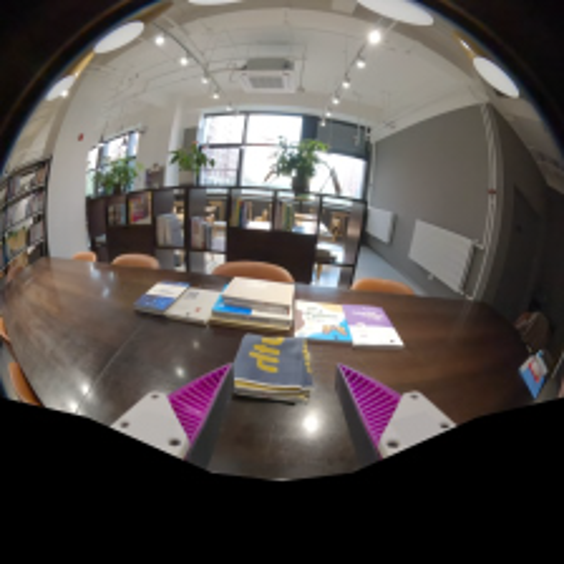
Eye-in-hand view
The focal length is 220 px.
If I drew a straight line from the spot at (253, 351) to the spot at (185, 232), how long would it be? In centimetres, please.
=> 157.6 cm
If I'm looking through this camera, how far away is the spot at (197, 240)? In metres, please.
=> 1.809 m
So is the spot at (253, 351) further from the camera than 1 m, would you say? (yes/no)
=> no
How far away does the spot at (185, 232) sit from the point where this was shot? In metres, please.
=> 1.763 m
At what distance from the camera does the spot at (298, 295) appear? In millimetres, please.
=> 929 mm
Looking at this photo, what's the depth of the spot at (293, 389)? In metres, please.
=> 0.443 m
